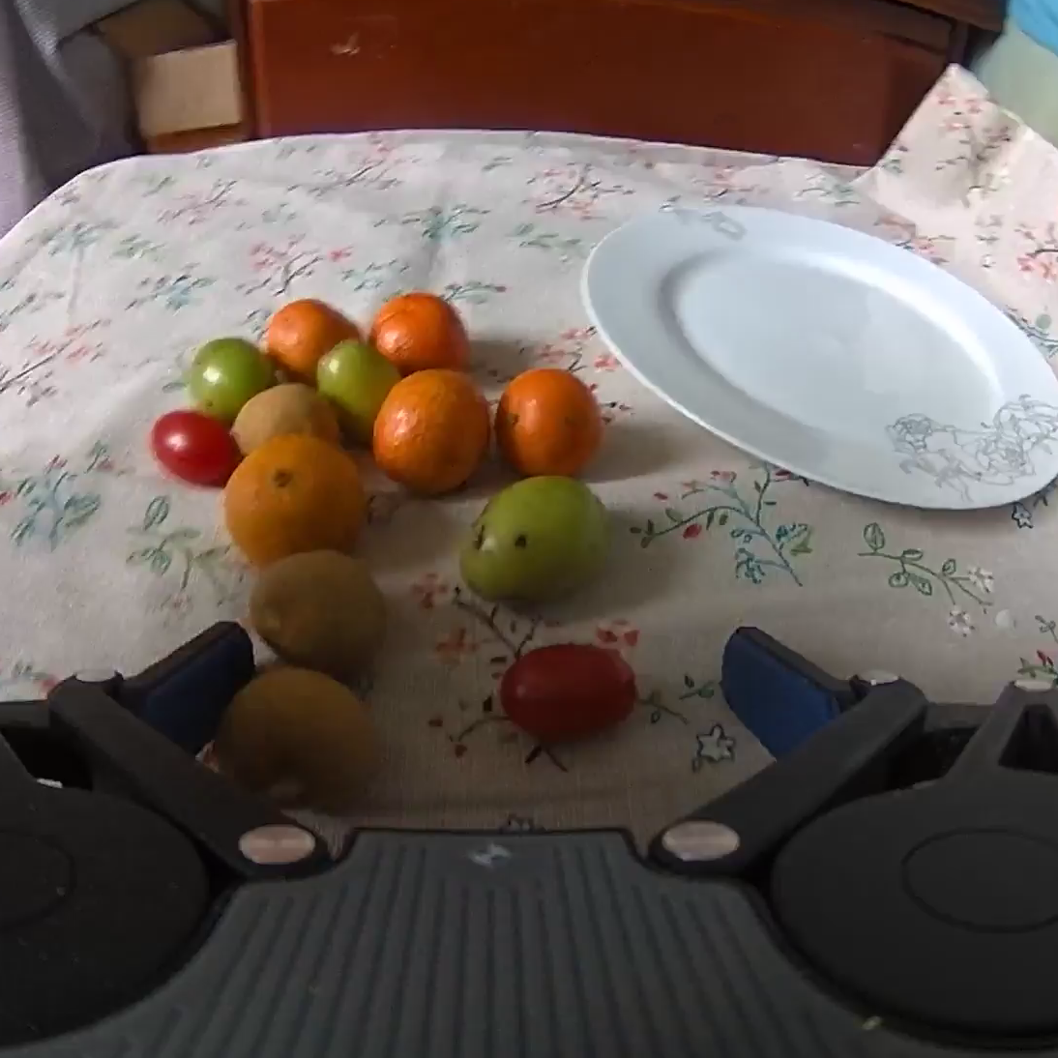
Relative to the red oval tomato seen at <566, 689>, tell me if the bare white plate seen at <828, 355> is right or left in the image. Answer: right
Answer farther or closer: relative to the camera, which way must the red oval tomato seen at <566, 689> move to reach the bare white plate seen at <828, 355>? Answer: farther
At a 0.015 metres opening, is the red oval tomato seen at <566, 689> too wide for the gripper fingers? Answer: Yes.
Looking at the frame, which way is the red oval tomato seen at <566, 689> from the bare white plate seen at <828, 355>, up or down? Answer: down
